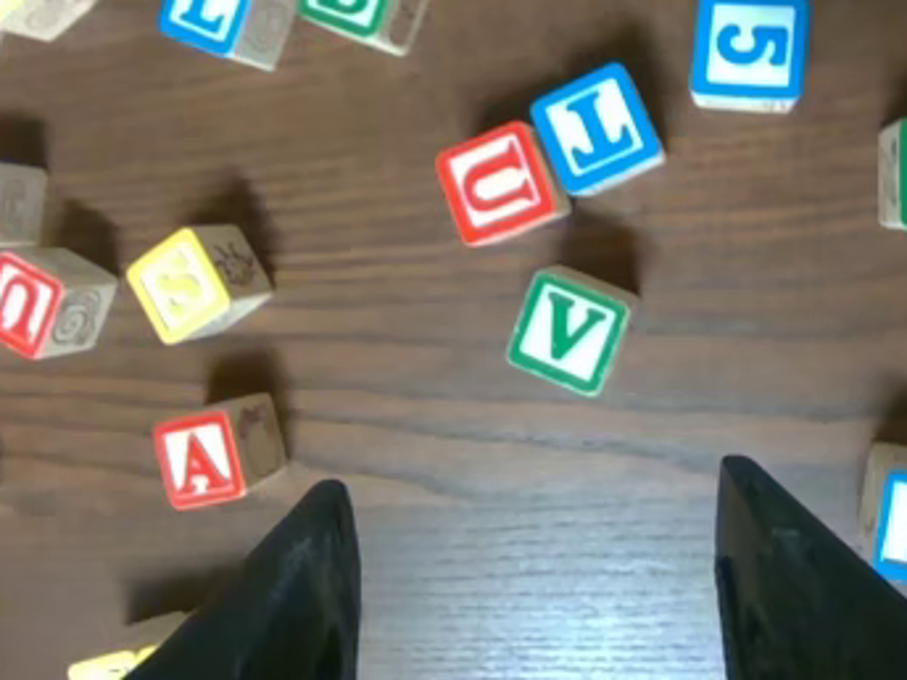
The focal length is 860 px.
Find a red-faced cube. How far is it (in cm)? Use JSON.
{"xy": [504, 193], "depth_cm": 25.7}
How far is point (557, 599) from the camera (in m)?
0.286
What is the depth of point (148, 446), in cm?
32.3
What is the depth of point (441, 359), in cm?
29.5
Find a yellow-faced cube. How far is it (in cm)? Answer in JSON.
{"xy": [199, 280], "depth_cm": 28.3}
